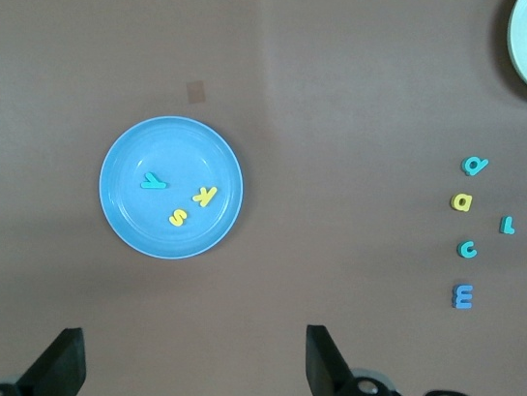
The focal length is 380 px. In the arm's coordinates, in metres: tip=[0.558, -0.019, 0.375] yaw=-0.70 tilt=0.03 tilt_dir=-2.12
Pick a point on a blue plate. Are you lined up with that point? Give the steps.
Blue plate: pixel (171, 182)
Spot straight below the gripper: (212, 204)
Error right in the image ≈ -0.058 m
Error up in the image ≈ 0.033 m
Image right, in the arm's axes = (cos(yaw), sin(yaw)) = (cos(-0.70), sin(-0.70)) = (0.765, -0.644)
Image up, in the arm's axes = (-sin(yaw), cos(yaw)) = (0.644, 0.765)
Move = error right × image right + error up × image up = -0.058 × (0.765, -0.644) + 0.033 × (0.644, 0.765) = (-0.023, 0.063) m
Goal = tip + move = (0.558, -0.019) + (-0.023, 0.063) = (0.535, 0.044) m
Distance to move = √((-0.023)² + 0.063²) = 0.067 m
Lined up (within 0.02 m)? 0.067 ≥ 0.02, so no
